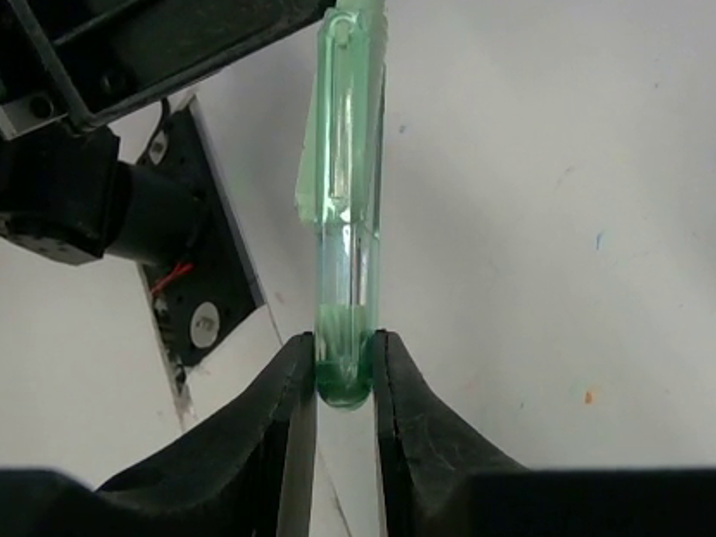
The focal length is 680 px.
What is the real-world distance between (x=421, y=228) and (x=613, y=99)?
109 mm

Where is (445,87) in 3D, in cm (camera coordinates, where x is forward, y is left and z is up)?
(35.5, -4.6, 9.5)

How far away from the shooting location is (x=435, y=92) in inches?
14.11

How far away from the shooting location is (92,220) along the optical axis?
39.1 centimetres

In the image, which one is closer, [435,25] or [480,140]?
[480,140]

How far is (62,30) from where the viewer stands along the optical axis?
0.18 m

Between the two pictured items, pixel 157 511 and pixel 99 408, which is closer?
pixel 157 511

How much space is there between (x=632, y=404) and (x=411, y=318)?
115mm

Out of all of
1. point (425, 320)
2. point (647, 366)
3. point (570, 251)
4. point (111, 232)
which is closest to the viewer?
point (647, 366)

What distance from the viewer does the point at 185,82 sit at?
0.18 metres

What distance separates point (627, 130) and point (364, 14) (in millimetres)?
177

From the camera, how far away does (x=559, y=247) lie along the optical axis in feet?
0.95

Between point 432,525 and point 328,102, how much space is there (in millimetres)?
109

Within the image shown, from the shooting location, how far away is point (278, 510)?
0.270ft

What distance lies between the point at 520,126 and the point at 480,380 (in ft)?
0.39

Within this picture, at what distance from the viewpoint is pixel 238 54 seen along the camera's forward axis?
0.17 m

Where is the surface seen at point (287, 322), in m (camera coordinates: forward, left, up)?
(0.400, 0.041, -0.031)

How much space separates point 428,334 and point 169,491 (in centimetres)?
26.6

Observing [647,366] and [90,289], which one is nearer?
[647,366]

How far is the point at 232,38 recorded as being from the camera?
169 mm

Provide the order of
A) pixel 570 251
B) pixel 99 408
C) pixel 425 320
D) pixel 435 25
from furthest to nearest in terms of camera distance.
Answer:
pixel 99 408, pixel 435 25, pixel 425 320, pixel 570 251

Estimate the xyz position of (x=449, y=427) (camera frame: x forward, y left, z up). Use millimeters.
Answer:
(93, -12, -22)

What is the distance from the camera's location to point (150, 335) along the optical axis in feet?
1.63
